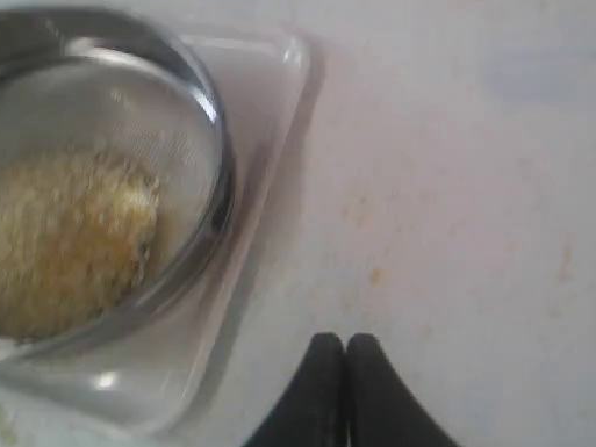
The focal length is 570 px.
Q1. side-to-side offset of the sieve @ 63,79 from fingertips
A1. 16cm to the left

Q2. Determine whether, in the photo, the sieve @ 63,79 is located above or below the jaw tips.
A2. above

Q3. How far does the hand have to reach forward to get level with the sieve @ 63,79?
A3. around 26cm

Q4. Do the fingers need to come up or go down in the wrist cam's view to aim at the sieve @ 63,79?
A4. up

